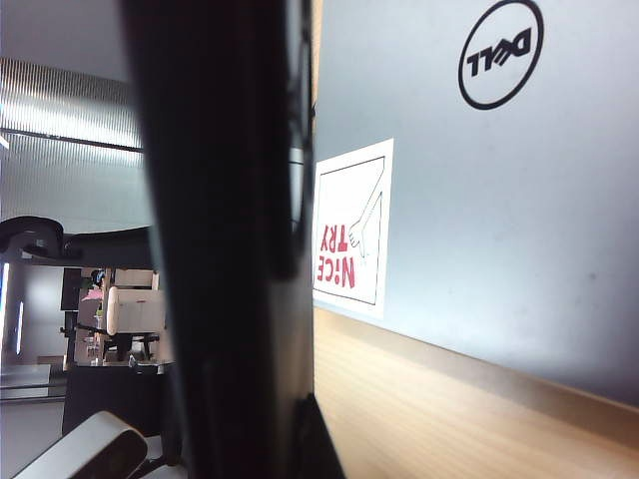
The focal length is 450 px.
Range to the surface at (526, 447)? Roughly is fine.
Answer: 17 cm, roughly.
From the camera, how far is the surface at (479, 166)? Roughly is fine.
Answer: 17 cm from the camera.
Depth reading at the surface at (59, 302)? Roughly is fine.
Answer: About 444 cm from the camera.
